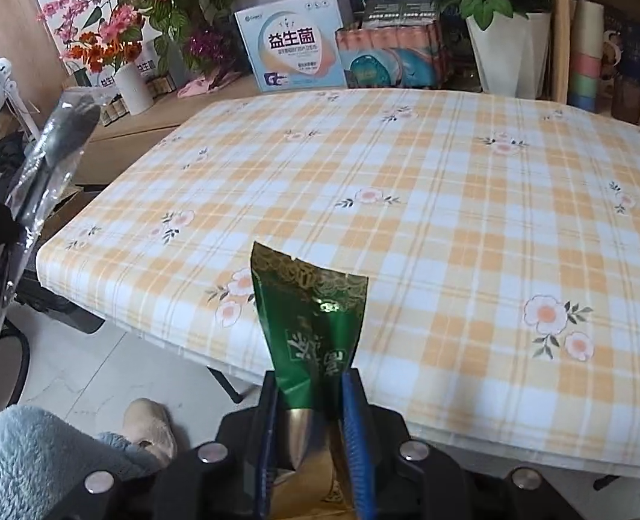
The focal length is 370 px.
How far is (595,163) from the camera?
389 mm

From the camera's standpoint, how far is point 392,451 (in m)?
0.080

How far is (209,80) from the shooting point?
43.78 inches

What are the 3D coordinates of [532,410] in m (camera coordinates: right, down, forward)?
(0.148, 0.100, 0.210)

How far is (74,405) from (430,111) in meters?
1.169

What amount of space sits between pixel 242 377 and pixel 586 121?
64.2 cm

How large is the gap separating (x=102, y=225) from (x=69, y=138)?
17.69 inches

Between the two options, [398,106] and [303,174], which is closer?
[303,174]

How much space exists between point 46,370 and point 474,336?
1325 millimetres

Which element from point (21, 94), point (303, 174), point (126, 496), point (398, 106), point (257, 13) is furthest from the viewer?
point (21, 94)

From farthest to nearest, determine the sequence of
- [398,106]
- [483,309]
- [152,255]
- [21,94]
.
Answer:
1. [21,94]
2. [398,106]
3. [152,255]
4. [483,309]

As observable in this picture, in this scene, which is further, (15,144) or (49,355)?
(15,144)

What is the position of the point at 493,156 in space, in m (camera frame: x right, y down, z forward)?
(0.222, -0.136, 0.427)

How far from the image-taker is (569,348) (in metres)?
0.230

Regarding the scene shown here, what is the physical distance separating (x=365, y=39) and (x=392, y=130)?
26.6 cm

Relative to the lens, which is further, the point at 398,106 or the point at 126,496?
the point at 398,106

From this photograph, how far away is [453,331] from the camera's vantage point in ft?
0.874

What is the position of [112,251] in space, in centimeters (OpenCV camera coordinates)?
(-28.2, -1.7, 45.1)

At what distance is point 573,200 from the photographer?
344 mm

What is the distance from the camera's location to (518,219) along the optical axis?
0.339 metres

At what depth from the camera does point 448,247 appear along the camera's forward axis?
0.331 meters

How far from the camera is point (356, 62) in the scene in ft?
2.236

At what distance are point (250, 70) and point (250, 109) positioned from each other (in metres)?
0.499
